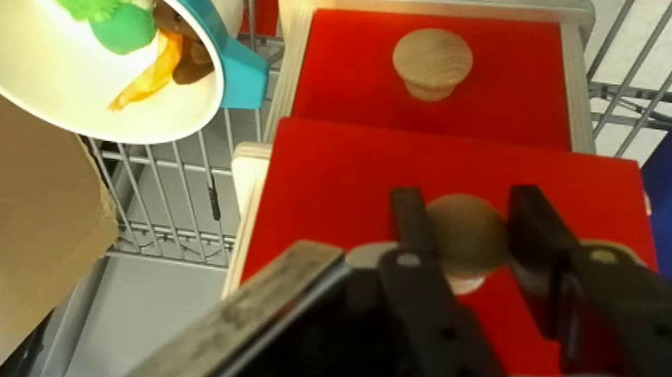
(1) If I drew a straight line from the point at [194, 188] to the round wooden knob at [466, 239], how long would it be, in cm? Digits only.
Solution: 38
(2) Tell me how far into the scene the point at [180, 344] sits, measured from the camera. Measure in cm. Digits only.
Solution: 10
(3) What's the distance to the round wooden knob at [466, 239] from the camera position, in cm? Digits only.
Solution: 16
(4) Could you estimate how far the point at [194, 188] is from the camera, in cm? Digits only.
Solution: 52
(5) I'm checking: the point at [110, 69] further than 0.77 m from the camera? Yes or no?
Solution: No
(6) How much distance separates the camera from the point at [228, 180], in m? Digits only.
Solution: 0.50
